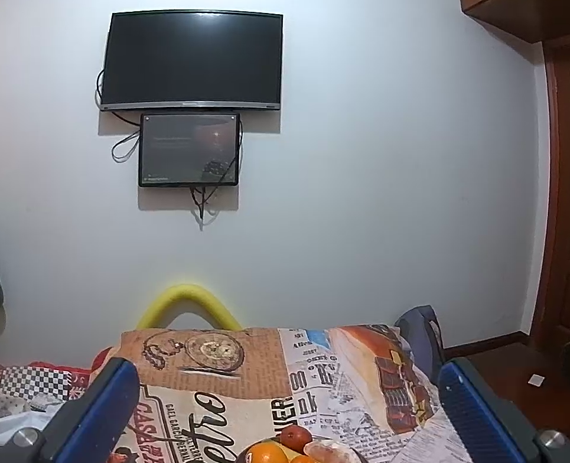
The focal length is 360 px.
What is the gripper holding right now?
The gripper isn't holding anything.

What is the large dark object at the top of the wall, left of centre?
A flat-screen TV

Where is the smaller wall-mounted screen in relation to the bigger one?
The smaller screen is directly under the bigger one.

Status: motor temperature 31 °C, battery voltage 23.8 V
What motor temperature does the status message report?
31 °C

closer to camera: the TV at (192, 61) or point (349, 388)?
Point (349, 388)

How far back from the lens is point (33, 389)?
About 2.4 ft

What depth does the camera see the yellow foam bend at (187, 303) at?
About 4.8 ft

